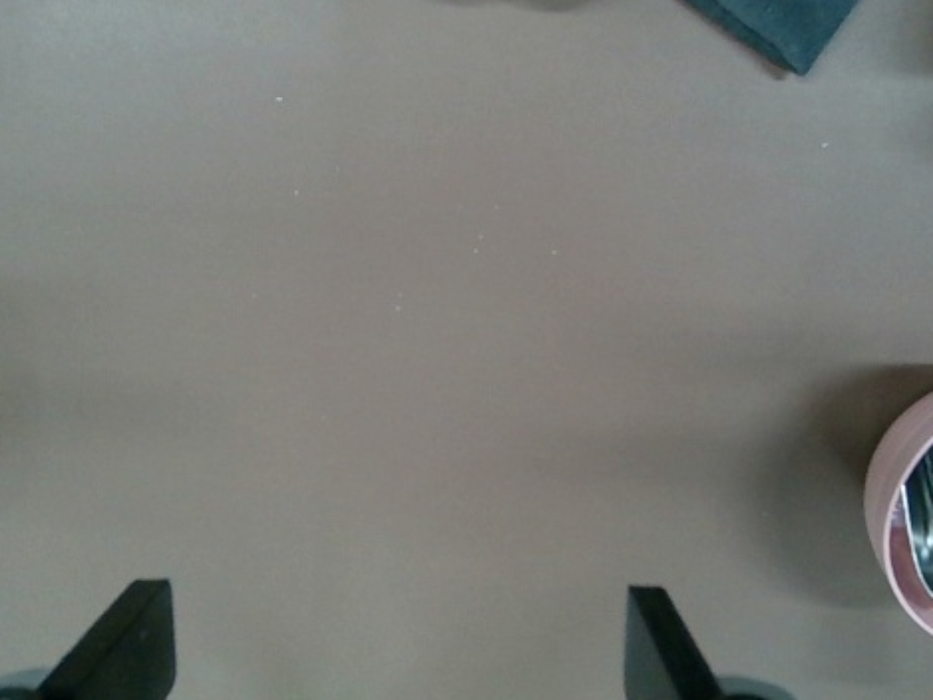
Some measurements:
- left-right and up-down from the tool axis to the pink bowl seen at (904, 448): right by 30.1 centimeters, then down by 5.8 centimeters
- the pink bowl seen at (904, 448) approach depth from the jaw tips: 31.9 centimeters
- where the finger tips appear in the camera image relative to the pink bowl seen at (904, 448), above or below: below
